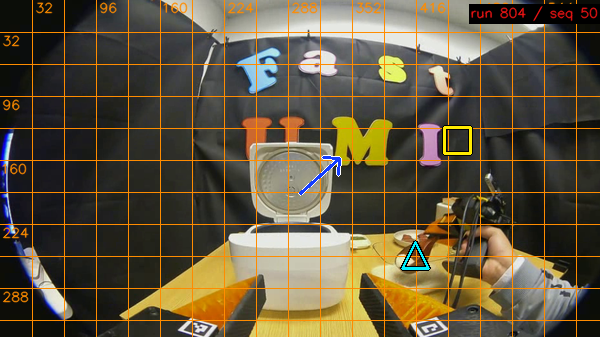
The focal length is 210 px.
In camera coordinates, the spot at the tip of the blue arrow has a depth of 1103 mm.
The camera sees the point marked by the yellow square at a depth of 1082 mm.
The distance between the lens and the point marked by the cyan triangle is 365 mm.
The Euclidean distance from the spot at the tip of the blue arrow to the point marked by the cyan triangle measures 790 mm.
